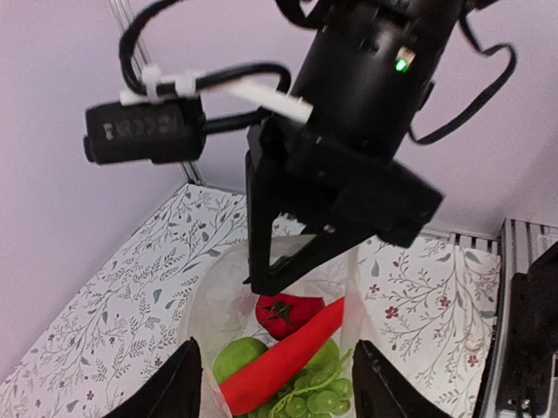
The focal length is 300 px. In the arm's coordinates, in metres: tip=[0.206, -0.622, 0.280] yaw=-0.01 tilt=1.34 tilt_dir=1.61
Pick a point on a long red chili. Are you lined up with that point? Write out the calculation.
Long red chili: pixel (279, 360)
Going straight down, the gripper lands: below the image
Offset right in the image ≈ -0.034 m
Offset up in the image ≈ 0.061 m
Image right, in the arm's axes = (cos(yaw), sin(yaw)) = (cos(-0.01), sin(-0.01)) = (1.000, -0.010)
Image up, in the arm's axes = (-sin(yaw), cos(yaw)) = (0.010, 1.000)
Move = offset right × image right + offset up × image up = -0.034 × (1.000, -0.010) + 0.061 × (0.010, 1.000) = (-0.033, 0.061) m
Goal = tip + move = (0.206, -0.622) + (-0.033, 0.061) = (0.173, -0.561) m
Distance to move = √((-0.033)² + 0.061²) = 0.069 m
Lined up (within 0.02 m)? 0.069 ≥ 0.02, so no
